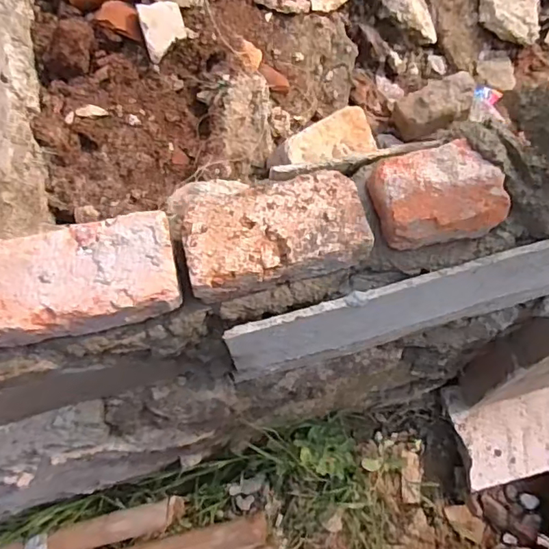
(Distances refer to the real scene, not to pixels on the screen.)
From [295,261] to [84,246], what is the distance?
175 mm

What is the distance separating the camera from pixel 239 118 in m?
0.951

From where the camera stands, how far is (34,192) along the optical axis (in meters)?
0.773

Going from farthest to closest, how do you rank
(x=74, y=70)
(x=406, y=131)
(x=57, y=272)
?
(x=406, y=131), (x=74, y=70), (x=57, y=272)

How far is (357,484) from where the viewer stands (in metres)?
1.092

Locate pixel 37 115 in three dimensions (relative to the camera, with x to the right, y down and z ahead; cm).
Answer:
(-38.8, -26.2, 85.5)

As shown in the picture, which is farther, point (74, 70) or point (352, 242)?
point (74, 70)

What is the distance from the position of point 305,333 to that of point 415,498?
0.779 m

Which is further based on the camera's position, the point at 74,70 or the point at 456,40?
the point at 456,40

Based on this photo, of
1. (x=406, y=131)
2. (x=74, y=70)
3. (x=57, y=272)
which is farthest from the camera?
(x=406, y=131)

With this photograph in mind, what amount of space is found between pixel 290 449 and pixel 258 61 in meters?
0.739

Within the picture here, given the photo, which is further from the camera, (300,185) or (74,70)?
(74,70)

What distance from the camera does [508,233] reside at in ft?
1.589

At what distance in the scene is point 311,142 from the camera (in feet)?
3.168

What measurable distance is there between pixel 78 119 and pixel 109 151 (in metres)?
0.073

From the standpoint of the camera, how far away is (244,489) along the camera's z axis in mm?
1133

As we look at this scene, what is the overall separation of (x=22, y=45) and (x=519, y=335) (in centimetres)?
94.0

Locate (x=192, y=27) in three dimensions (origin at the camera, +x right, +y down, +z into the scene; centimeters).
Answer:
(-15.1, -45.4, 94.4)

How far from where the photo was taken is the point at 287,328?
1.550 ft

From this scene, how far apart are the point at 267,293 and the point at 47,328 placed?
0.182 m

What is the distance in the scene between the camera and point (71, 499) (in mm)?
1065

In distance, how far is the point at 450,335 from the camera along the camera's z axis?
0.694 meters

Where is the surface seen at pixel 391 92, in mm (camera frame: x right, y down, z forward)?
(273, -428, 1217)
